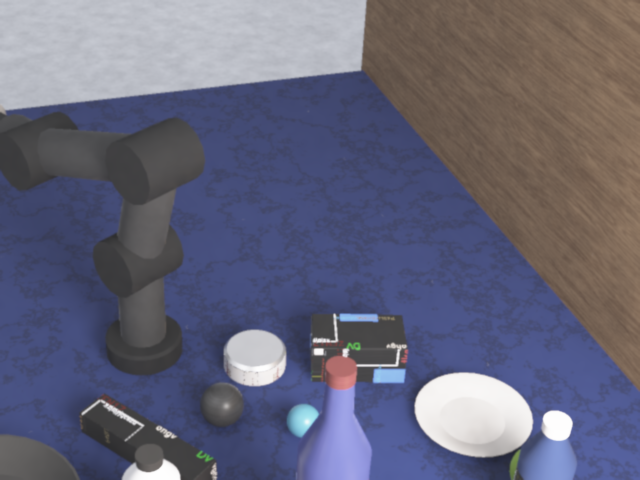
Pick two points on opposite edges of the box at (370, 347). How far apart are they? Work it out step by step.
True size: about 13.1 cm
Opposite edges: (310, 347), (407, 348)
Size in pixels = sqrt((407 - 310)^2 + (348 - 347)^2) = 97 px
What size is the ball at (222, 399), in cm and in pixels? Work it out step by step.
True size: about 5.4 cm
Opposite edges: (222, 383), (222, 426)
Size in pixels = 426 - 383 = 43 px
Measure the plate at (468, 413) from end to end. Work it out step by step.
True size: about 15.2 cm
Opposite edges: (416, 403), (531, 426)
Size in pixels = sqrt((531 - 416)^2 + (426 - 403)^2) = 117 px
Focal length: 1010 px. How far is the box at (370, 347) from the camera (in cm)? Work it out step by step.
Depth = focal length * true size / size in pixels = 1010 * 13.1 / 97 = 136.4 cm
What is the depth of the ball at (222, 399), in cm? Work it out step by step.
Depth = focal length * true size / size in pixels = 1010 * 5.4 / 43 = 126.8 cm
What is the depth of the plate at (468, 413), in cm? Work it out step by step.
Depth = focal length * true size / size in pixels = 1010 * 15.2 / 117 = 131.2 cm
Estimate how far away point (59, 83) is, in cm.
354.0
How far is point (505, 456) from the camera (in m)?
1.289
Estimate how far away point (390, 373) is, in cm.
138.1
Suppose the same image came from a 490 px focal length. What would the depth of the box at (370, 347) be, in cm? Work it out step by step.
Depth = focal length * true size / size in pixels = 490 * 13.1 / 97 = 66.2 cm
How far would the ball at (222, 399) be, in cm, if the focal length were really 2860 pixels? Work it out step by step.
Depth = focal length * true size / size in pixels = 2860 * 5.4 / 43 = 359.2 cm
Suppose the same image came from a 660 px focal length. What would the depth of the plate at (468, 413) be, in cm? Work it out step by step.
Depth = focal length * true size / size in pixels = 660 * 15.2 / 117 = 85.7 cm
